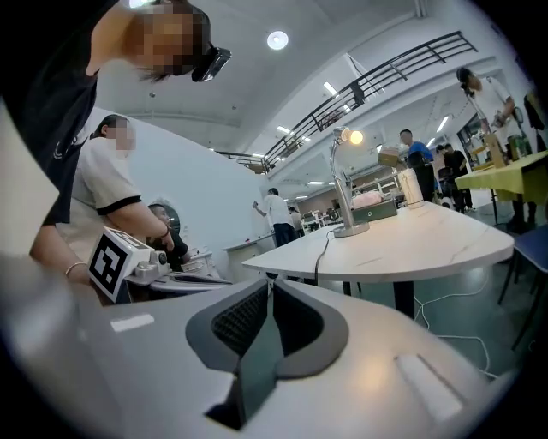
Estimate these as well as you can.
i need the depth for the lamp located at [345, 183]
271 cm

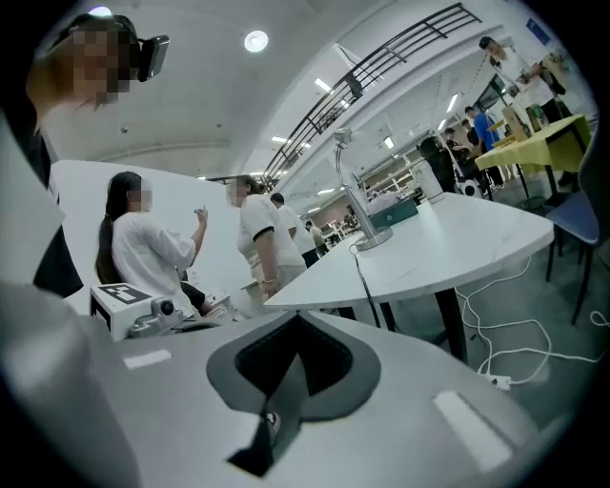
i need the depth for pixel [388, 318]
75 cm

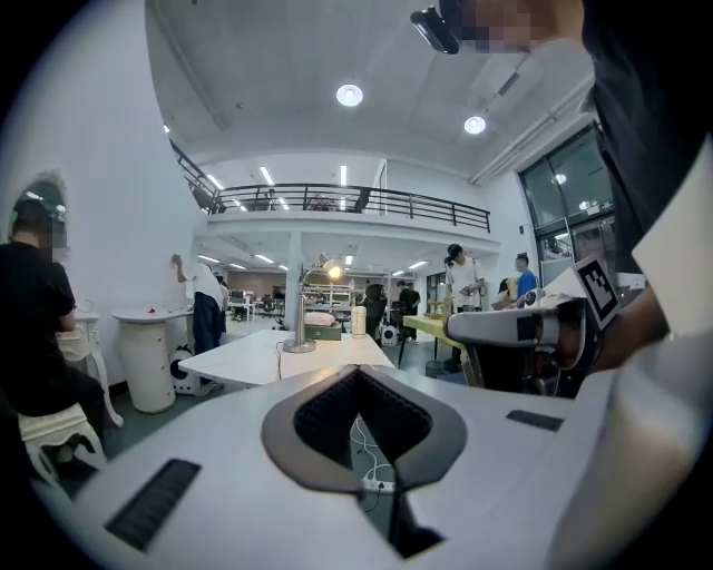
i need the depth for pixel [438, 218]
388 cm

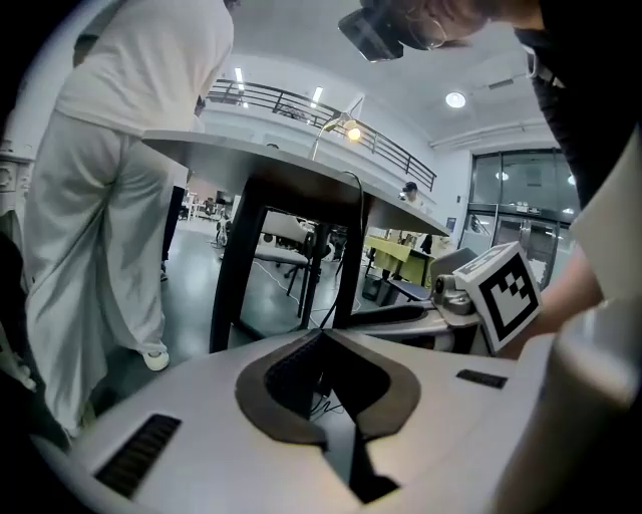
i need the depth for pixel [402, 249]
136 cm

